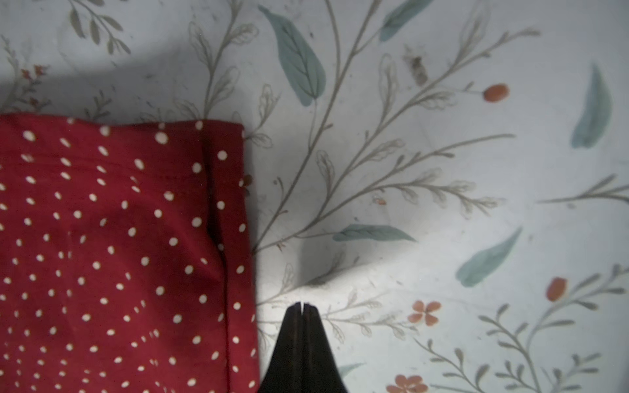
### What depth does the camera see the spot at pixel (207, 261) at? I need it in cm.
9.6

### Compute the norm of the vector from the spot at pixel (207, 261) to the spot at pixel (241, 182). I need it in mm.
35

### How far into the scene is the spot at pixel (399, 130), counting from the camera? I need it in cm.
8.6

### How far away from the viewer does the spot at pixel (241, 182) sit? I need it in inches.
3.7

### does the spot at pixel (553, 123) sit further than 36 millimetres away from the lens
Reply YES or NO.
YES.

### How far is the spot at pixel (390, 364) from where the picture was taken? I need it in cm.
11.7

